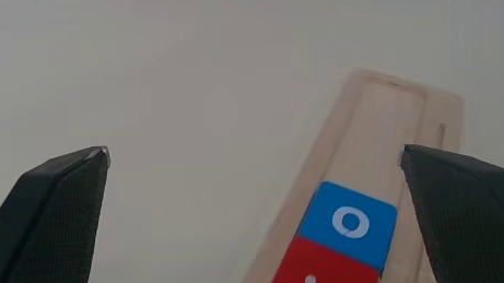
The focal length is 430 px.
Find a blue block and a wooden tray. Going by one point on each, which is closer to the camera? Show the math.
Blue block: at (348, 222), depth ≈ 16.5 cm
Wooden tray: at (382, 113), depth ≈ 23.0 cm
Depths: 16.5 < 23.0
Closer: blue block
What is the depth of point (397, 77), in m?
0.257
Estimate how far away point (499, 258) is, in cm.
7.0
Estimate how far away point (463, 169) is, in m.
0.081
